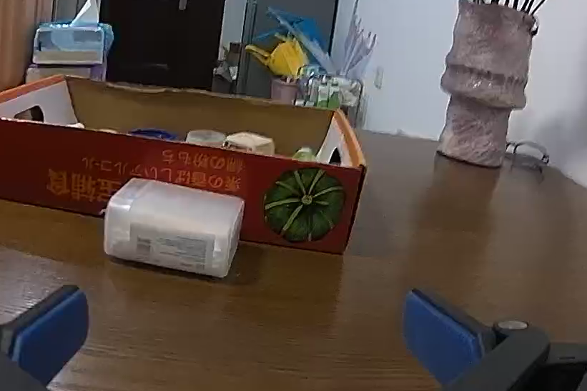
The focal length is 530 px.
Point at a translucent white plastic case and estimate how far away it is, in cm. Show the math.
Location: (174, 228)
Endpoints: (105, 213), (238, 239)
Size in the image = √((238 − 105)² + (239 − 213)²) = 136 px
Physical size ≈ 8.5 cm
Depth = focal length × physical size / size in the image = 530 × 8.5 / 136 = 33.1 cm
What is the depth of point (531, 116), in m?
0.912
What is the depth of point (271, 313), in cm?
30.7
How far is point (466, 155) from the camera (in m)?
0.739
